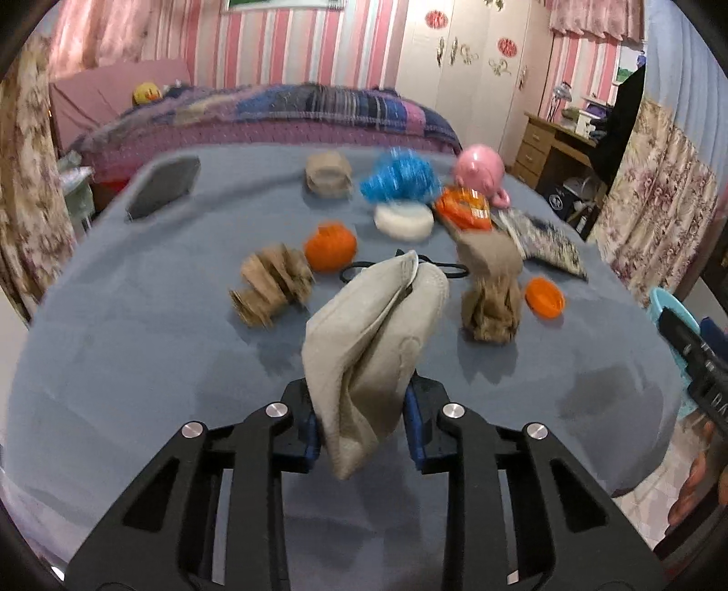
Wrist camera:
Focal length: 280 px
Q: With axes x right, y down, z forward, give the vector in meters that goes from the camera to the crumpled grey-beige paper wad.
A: (0.004, 0.015, 0.088)
